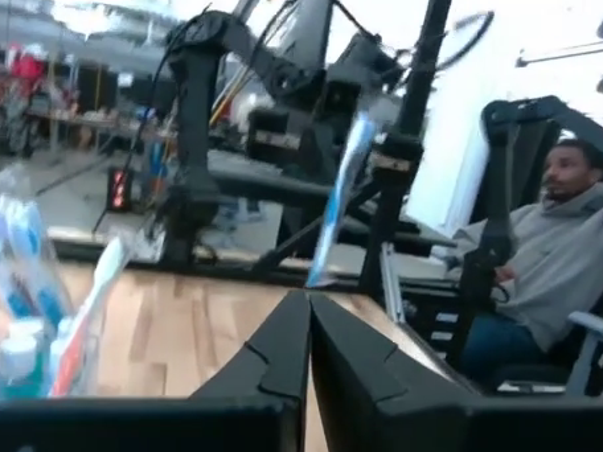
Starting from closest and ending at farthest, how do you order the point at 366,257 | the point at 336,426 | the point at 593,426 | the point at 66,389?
the point at 593,426, the point at 336,426, the point at 66,389, the point at 366,257

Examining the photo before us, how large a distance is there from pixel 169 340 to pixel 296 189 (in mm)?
692

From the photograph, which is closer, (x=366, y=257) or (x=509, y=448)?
(x=509, y=448)

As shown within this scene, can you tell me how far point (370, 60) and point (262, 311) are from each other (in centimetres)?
38.8

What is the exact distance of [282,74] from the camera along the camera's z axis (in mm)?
550

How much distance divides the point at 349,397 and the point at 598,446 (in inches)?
1.55

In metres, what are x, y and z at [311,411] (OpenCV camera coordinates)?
(0.009, 0.193, 0.440)

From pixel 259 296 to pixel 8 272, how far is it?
458 millimetres

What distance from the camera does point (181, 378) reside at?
45.0 centimetres

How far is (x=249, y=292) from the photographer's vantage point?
0.718 m

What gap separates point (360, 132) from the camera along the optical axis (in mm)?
448

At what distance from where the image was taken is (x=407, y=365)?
0.226ft

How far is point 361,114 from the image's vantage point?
467 millimetres

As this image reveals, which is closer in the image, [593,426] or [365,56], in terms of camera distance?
[593,426]

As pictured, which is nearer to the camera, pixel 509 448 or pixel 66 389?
pixel 509 448

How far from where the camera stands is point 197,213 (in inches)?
28.40

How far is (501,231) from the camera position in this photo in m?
0.910

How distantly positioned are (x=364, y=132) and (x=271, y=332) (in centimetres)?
39.1

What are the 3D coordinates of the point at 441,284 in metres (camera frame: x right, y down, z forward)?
(0.291, 0.124, 0.921)

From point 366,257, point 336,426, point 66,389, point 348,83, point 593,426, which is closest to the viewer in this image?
point 593,426

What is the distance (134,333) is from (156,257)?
23.0 cm

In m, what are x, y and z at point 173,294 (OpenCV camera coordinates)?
(-0.200, 0.107, 0.655)

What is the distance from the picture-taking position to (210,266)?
0.753 meters
